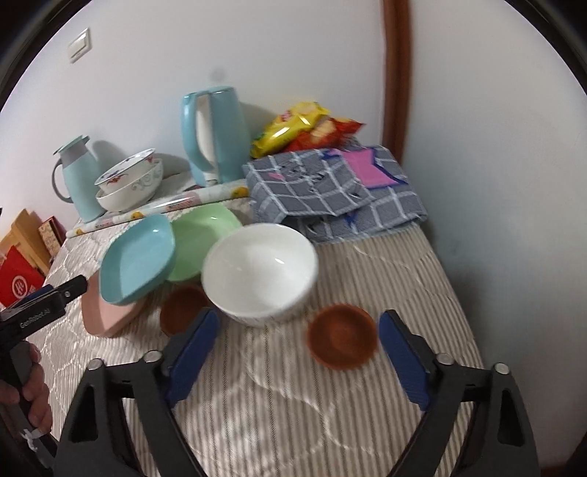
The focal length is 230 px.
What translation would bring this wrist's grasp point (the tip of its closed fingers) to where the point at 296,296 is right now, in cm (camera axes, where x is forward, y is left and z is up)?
(7.3, 0.3, -0.5)

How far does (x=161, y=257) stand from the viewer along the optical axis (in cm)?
26.2

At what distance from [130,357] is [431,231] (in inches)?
24.77

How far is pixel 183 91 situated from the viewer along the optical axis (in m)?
0.394

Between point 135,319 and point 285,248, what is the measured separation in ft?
0.789

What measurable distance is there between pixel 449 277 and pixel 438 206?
160 millimetres

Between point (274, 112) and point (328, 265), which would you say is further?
point (274, 112)

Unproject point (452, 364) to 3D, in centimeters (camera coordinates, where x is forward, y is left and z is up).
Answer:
(6.3, -5.9, -4.3)

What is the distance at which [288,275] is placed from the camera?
25.7 cm

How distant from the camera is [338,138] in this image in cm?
37.4

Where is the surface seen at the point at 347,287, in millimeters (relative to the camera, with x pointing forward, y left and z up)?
(272, -61, -46)

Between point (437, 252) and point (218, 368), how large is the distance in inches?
19.45

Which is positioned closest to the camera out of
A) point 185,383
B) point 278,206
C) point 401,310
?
point 185,383

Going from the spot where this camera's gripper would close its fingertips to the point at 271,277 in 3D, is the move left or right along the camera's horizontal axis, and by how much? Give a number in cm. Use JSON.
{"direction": "left", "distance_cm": 3.3}

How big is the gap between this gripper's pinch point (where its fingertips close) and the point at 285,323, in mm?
126

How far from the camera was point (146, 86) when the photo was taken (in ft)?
1.161

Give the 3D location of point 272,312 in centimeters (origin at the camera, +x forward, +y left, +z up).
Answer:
(19.2, 2.2, -5.4)

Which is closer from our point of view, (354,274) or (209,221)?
(354,274)

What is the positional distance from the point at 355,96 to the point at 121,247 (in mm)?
607

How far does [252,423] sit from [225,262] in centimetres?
18.2

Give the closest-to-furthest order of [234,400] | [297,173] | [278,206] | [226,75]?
[234,400], [278,206], [297,173], [226,75]

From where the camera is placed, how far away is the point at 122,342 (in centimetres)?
22.6

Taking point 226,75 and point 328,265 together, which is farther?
point 226,75

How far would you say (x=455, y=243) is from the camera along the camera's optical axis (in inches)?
15.17

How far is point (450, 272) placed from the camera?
0.413 metres

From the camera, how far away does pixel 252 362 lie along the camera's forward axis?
0.711 feet

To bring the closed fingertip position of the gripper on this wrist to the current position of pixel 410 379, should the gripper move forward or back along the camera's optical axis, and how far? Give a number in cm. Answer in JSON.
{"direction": "back", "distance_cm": 5.9}
